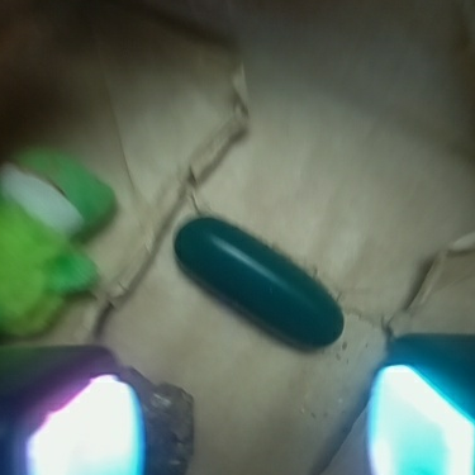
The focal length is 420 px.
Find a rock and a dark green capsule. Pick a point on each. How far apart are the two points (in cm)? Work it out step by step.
Rock: pixel (170, 427), depth ≈ 14.5 cm
Dark green capsule: pixel (259, 279), depth ≈ 14.9 cm
Difference across the image ≈ 6.0 cm
Depth difference = 14.9 - 14.5 = 0.4 cm
Straight-line distance = √(difference across the image² + depth difference²) = √(6.0² + 0.4²) = 6.0 cm
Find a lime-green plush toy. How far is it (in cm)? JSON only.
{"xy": [5, 248], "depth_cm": 12.6}
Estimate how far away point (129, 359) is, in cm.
15.8
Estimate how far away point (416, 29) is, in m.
0.158
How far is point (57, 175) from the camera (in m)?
0.141
